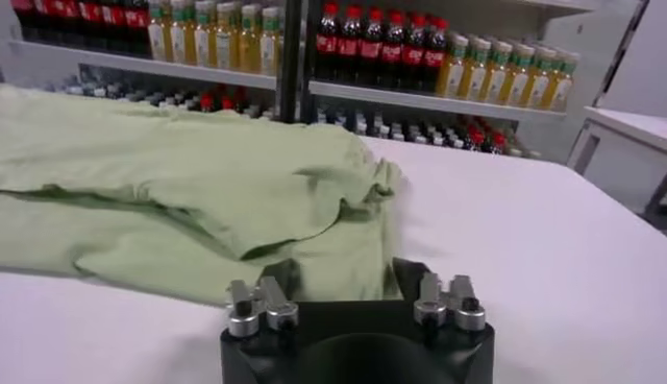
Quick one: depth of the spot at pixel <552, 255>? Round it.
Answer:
Somewhere near 29cm.
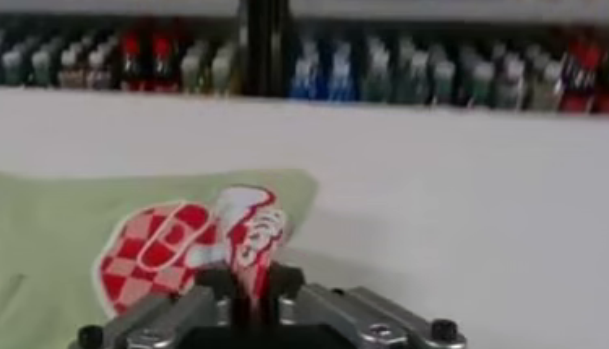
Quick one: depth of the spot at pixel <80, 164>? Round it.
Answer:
Somewhere near 37cm.
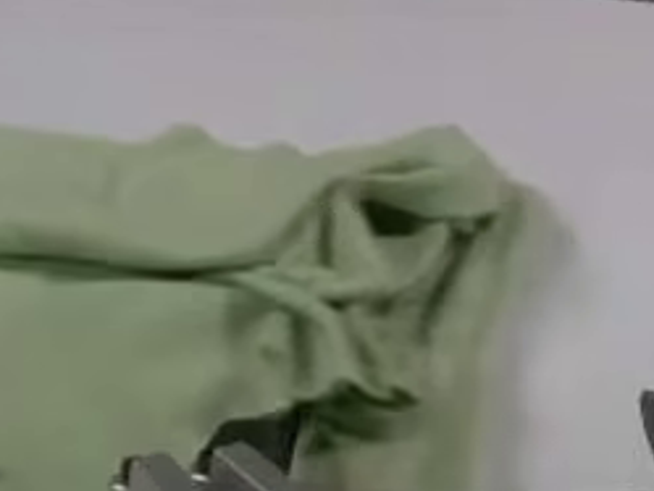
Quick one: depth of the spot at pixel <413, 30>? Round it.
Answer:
Somewhere near 51cm.
